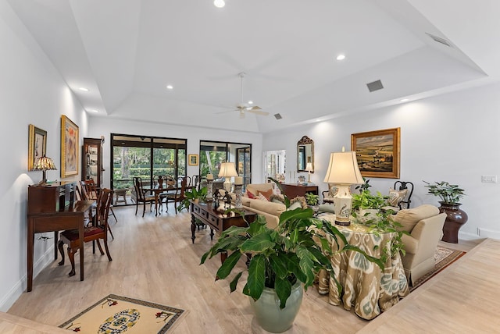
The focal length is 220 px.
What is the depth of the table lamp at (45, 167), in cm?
263.3
